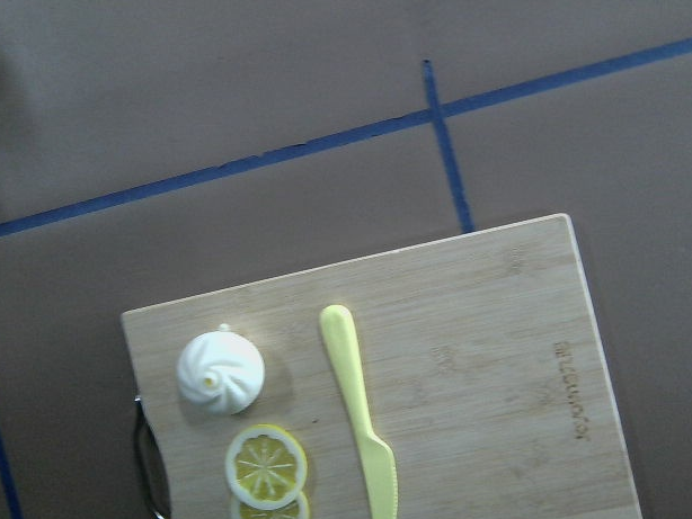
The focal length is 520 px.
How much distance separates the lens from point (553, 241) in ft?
1.195

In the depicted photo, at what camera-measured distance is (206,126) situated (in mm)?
404

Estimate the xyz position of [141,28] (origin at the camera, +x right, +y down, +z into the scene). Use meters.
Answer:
(-0.159, -0.179, 0.409)

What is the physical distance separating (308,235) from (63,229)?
0.195 meters

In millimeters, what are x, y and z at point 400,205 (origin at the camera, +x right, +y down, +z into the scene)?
(41, -40, 391)

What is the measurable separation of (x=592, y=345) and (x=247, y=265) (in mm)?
255

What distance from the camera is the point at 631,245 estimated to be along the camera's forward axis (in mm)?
375

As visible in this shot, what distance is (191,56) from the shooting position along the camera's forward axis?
40.5 centimetres

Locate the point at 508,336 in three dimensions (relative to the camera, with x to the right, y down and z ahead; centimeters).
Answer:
(11.4, 5.4, 36.7)

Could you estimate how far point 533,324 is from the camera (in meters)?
0.365

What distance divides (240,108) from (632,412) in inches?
14.42

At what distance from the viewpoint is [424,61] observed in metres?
0.389

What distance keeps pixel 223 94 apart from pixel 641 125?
30.8 cm

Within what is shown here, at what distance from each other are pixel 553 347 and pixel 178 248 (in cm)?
28.6

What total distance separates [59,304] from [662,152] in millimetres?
469

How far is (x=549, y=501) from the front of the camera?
0.365 meters

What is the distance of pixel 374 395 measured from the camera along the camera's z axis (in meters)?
0.374

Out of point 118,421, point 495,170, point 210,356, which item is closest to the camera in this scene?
point 210,356

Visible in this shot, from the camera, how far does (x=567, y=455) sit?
36.4 cm

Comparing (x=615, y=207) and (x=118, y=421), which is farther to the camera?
(x=118, y=421)

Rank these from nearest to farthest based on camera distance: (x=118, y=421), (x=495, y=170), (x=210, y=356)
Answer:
(x=210, y=356) → (x=495, y=170) → (x=118, y=421)

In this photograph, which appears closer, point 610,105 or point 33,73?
point 610,105

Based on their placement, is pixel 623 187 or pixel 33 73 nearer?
pixel 623 187
